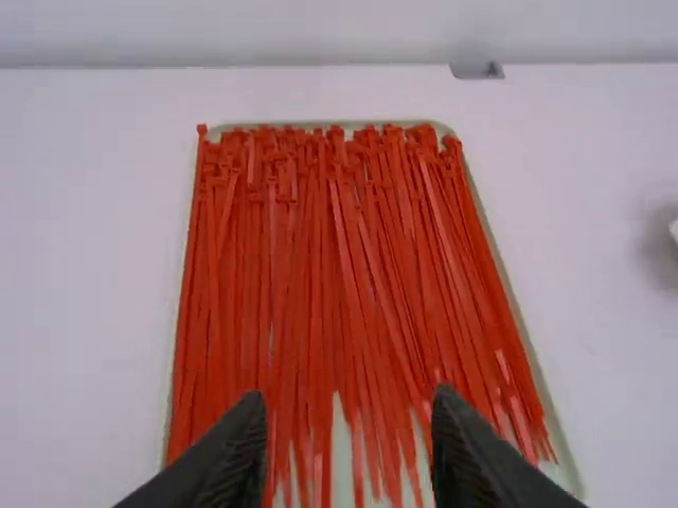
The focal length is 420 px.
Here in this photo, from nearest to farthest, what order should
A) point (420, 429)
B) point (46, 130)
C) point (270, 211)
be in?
point (420, 429)
point (270, 211)
point (46, 130)

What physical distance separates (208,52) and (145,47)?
0.229 ft

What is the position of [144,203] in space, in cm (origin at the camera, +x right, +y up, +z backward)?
(-18.2, 4.9, -36.7)

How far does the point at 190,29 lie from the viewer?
18.50 inches

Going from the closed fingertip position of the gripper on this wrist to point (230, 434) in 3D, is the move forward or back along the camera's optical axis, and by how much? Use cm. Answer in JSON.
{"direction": "back", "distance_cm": 2.5}

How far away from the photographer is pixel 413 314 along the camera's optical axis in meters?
0.320

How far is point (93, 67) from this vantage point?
0.487m

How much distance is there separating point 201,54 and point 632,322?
53.3 centimetres

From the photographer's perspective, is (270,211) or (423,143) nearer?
(270,211)

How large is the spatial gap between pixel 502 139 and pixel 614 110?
16.7 centimetres

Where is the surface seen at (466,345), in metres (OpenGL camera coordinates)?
(0.089, -0.066, -0.310)

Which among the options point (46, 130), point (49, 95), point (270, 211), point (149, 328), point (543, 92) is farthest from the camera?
point (543, 92)

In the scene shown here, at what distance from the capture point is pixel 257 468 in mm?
85

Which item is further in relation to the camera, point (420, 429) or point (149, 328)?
point (149, 328)

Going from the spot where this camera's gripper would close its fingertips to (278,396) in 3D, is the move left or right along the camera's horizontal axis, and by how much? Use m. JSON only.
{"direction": "left", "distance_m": 0.049}

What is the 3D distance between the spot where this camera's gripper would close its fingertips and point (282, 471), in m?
0.197

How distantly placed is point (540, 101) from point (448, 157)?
17.9 cm

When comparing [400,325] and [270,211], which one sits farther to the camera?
[270,211]

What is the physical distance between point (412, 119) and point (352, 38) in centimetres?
13.9

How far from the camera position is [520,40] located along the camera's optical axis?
534mm

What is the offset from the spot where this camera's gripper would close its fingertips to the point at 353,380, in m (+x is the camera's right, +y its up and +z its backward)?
(0.003, -0.052, -0.197)

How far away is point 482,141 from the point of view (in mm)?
448

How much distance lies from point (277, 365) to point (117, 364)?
112 mm

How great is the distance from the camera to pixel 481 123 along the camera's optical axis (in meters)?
0.466

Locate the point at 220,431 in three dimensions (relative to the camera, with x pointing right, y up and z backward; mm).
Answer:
(-22, -30, -71)

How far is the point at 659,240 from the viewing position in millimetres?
388

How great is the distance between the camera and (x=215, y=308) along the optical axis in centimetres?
30.9
